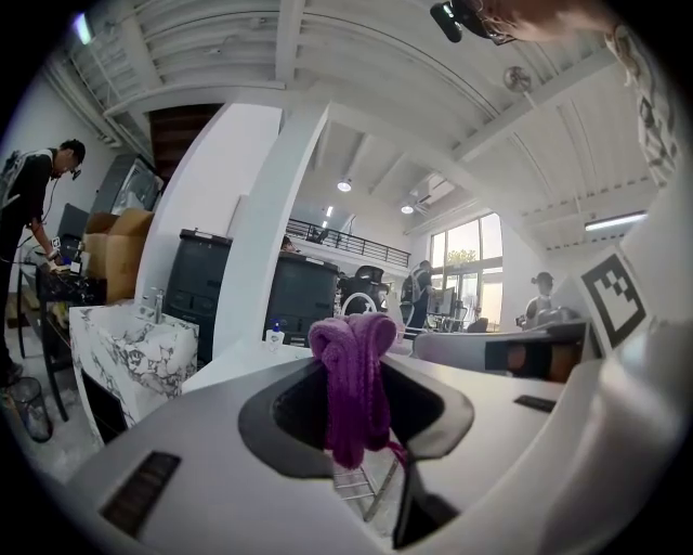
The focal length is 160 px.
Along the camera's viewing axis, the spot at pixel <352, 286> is 1561 millimetres out.
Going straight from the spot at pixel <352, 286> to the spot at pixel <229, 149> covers 1876 millimetres.
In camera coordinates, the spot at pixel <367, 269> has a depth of 1596 millimetres.
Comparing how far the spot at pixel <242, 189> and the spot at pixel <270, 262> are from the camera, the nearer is the spot at pixel <270, 262>.
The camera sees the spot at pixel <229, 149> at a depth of 1157 millimetres.
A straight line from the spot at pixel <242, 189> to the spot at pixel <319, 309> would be 1936 millimetres long.
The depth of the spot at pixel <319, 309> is 1180 millimetres.
